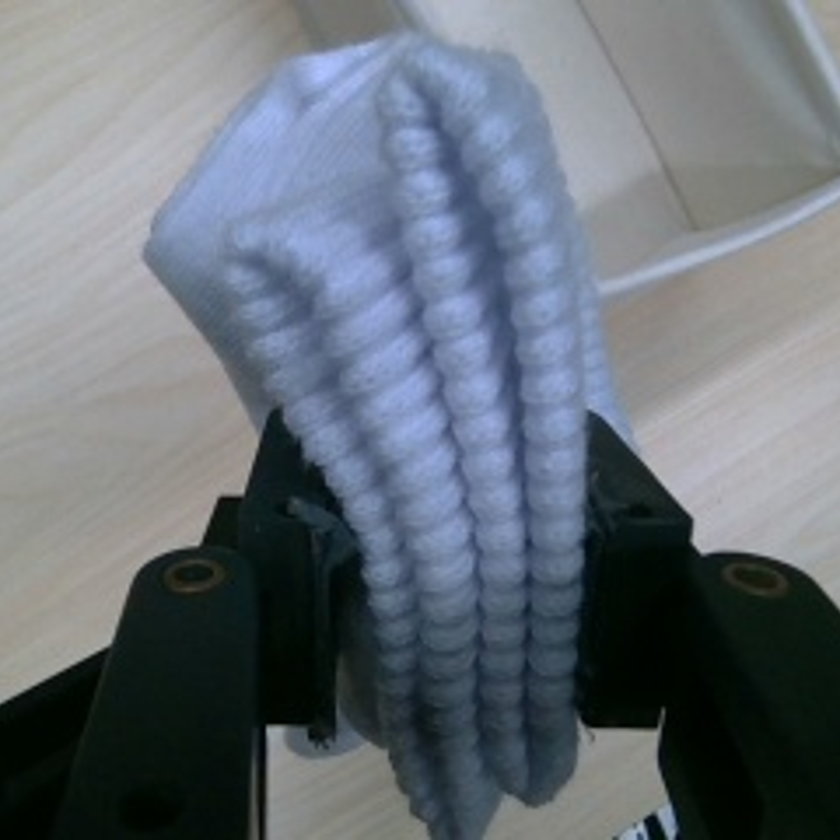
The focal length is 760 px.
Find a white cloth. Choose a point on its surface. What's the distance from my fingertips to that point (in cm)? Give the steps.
Where the fingertips would meet: pixel (429, 470), depth: about 11.4 cm
White cloth: pixel (372, 264), depth: about 8.1 cm
Forward = object depth - fingertip depth = 8.1 - 11.4 = -3.3 cm
Right of the fingertips: about -0.9 cm
Down from the fingertips: about -2.4 cm
Distance = sqrt(forward^2 + right^2 + down^2) = sqrt((-3.3)^2 + (-0.9)^2 + (-2.4)^2) = 4.2 cm
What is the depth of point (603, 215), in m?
0.312
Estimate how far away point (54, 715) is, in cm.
6.8
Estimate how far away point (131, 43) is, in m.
0.304
